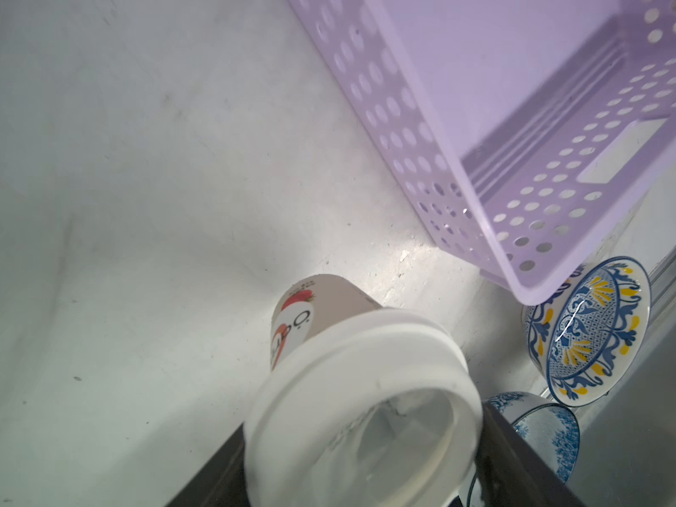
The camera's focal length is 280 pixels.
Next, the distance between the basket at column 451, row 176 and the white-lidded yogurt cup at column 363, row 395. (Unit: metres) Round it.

Roughly 0.10 metres in a straight line.

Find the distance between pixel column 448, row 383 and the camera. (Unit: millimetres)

The camera is 72 millimetres from pixel column 448, row 383.

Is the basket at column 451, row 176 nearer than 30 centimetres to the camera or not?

yes

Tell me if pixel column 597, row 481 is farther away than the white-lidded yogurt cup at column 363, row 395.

yes

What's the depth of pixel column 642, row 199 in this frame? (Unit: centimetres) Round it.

That's 27 centimetres.

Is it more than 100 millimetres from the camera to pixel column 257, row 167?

yes

